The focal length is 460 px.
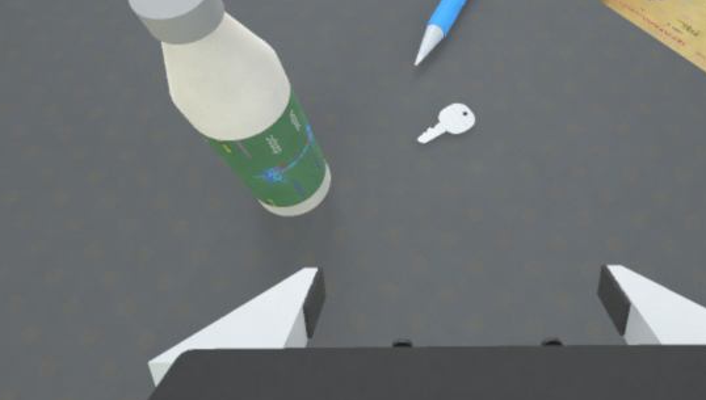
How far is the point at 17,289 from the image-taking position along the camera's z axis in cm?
33.4

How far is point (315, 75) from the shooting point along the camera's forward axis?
14.48 inches

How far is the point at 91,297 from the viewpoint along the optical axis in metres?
0.323

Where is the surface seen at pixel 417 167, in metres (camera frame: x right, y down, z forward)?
(0.049, -0.023, 0.320)

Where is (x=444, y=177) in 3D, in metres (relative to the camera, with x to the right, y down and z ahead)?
(0.066, -0.016, 0.313)

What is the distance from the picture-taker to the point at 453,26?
367mm

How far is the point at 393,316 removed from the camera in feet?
0.923

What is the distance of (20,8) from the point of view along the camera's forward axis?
1.469 ft

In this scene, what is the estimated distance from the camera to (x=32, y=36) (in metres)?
0.431

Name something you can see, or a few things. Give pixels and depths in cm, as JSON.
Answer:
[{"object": "key", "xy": [450, 123], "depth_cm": 32.5}, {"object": "bottle", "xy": [231, 88], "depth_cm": 20.9}, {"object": "marker", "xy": [449, 7], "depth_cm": 35.4}]

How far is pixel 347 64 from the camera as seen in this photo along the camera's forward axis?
0.367 m
